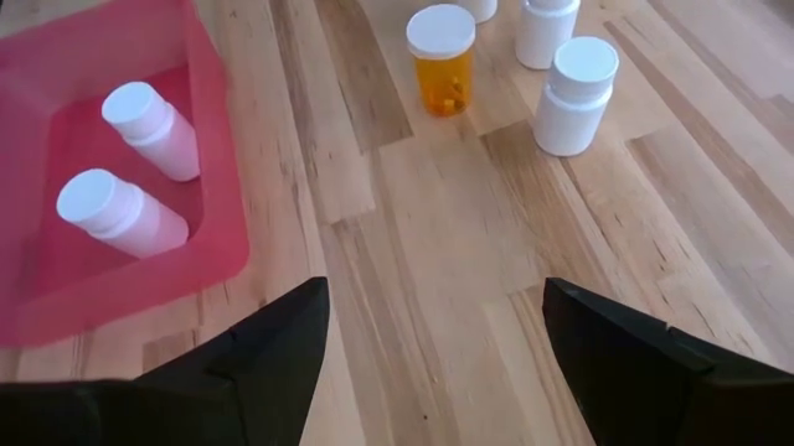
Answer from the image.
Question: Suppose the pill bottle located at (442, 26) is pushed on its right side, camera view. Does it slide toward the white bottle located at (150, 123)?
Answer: Yes.

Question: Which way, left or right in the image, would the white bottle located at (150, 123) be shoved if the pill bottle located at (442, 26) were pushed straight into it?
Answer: Left.

